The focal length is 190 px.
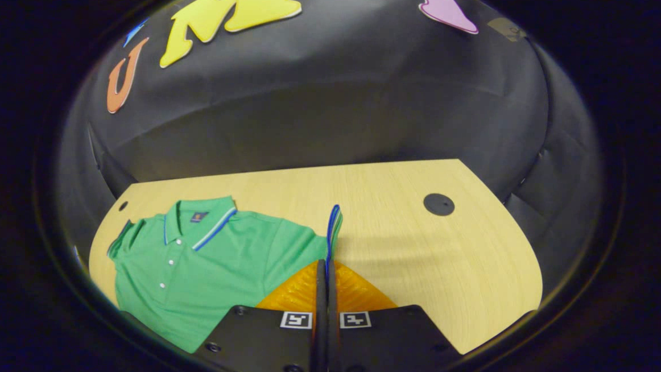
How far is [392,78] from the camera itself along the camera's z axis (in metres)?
0.246

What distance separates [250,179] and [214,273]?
239mm

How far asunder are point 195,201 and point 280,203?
190 mm

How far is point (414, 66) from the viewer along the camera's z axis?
0.738 ft

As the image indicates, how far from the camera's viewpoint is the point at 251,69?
22.5 cm

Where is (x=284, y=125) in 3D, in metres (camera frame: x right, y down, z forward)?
(-0.085, -0.126, 0.309)

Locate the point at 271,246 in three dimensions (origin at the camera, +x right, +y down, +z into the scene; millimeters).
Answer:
(-78, 91, 219)

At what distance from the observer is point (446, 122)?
30.1 centimetres

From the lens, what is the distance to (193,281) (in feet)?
0.528

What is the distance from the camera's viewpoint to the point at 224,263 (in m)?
0.194

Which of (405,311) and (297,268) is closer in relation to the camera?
(405,311)

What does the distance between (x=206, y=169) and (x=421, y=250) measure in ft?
1.581

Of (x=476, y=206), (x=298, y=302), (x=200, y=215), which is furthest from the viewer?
(x=200, y=215)

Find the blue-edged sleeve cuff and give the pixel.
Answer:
(334, 224)

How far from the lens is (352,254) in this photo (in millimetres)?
209

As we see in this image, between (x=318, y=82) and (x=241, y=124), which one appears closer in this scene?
(x=318, y=82)

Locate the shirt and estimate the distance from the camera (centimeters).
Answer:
(200, 269), 17.8 centimeters

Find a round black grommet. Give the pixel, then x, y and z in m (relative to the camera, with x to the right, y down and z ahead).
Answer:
[438,204], at (0.177, 0.035, 0.260)

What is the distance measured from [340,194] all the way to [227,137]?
26.2 cm

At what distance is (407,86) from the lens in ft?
0.836
